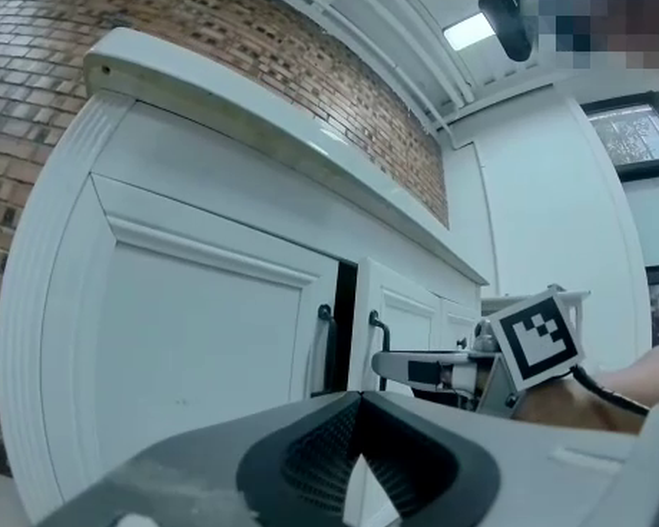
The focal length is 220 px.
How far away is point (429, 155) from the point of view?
1672mm

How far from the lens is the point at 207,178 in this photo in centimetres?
20.5

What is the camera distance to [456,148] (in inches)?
69.47

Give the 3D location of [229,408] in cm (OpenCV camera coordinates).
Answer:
(-10.3, 14.3, 18.2)

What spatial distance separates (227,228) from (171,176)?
77 mm

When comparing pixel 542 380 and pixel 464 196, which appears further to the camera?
pixel 464 196

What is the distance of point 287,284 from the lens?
242 mm

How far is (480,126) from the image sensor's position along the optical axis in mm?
1607

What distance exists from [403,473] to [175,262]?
0.22m

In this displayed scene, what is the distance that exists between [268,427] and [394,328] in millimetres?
281

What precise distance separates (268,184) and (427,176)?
1.68m

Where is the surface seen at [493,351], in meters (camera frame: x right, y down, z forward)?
(0.142, 0.076, 0.148)

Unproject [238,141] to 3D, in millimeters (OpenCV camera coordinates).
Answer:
(-105, -139, 224)

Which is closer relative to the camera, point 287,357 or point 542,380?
point 542,380

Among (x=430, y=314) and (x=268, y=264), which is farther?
(x=430, y=314)

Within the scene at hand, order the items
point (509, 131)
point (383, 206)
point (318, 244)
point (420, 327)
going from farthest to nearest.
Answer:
1. point (509, 131)
2. point (420, 327)
3. point (383, 206)
4. point (318, 244)

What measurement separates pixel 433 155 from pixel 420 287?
73.77 inches

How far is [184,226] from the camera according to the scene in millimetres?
187

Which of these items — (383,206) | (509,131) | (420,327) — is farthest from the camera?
(509,131)

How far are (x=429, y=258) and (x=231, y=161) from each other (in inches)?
15.68

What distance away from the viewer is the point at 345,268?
0.973 ft

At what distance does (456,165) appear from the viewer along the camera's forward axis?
1726 mm

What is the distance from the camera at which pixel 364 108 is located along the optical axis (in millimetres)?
1213
